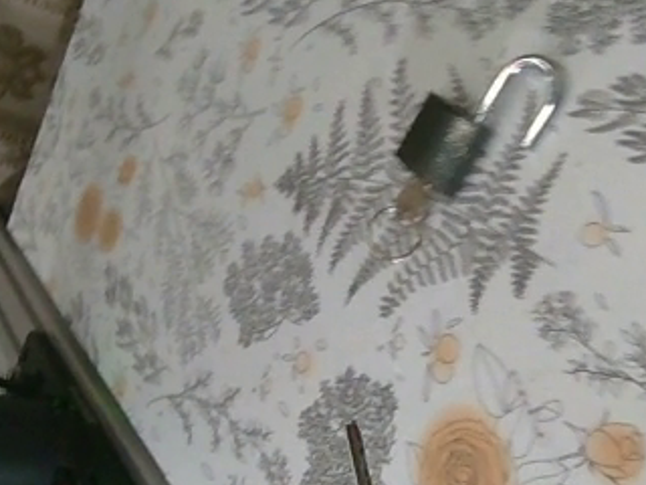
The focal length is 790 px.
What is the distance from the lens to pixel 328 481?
30.9 centimetres

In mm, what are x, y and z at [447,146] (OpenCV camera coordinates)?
(44, -34, 280)

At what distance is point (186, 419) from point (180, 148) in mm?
154

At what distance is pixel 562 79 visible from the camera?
26.0 cm

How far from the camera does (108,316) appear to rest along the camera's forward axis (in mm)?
488

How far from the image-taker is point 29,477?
0.45 metres

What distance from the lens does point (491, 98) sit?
0.910ft

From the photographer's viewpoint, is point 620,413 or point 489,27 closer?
point 620,413

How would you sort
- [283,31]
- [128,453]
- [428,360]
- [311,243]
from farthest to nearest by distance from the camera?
1. [128,453]
2. [283,31]
3. [311,243]
4. [428,360]

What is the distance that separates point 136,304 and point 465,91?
251 millimetres

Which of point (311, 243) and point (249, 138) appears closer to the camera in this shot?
point (311, 243)

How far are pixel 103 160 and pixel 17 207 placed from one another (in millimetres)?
159

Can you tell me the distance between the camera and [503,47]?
283 mm

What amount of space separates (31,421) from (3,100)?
35.6 cm

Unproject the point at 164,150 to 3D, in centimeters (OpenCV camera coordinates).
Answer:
(-9.2, -5.3, 47.2)

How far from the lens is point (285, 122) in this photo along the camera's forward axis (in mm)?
382

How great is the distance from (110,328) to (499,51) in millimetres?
303

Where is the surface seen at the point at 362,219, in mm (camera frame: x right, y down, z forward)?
(17, -9, 324)

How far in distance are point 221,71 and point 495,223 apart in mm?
221

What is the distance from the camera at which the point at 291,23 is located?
39.4 centimetres

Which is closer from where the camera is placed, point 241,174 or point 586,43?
point 586,43

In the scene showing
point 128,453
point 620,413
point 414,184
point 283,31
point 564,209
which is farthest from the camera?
point 128,453

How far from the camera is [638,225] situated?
8.95 inches
